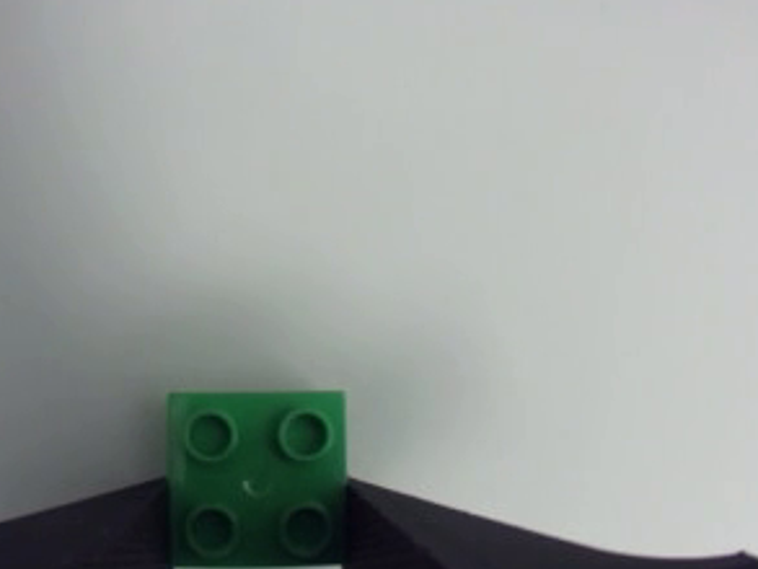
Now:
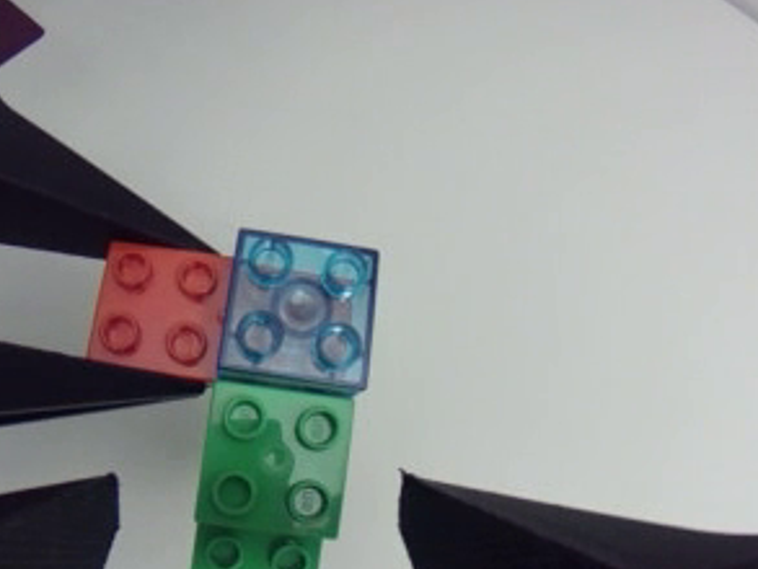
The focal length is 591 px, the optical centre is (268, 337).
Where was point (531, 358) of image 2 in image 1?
[539, 13]
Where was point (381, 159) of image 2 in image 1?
out of view
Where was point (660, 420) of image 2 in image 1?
[706, 160]
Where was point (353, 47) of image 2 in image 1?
out of view
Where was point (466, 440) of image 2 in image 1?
[438, 67]
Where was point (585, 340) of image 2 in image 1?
[611, 27]
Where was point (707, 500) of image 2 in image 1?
out of view
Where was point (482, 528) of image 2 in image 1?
on the gripper
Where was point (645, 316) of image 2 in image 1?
[683, 44]
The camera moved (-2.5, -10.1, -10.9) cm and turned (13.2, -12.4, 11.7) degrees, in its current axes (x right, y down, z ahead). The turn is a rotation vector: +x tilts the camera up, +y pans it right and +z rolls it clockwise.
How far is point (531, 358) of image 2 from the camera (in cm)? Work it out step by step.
In image 1: (539, 13)
Lens distortion: too large to triangulate
Depth by eye ≈ 27.0 cm
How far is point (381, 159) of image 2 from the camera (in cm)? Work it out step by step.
In image 1: out of view, so can't triangulate
Depth by eye ≈ 33.9 cm
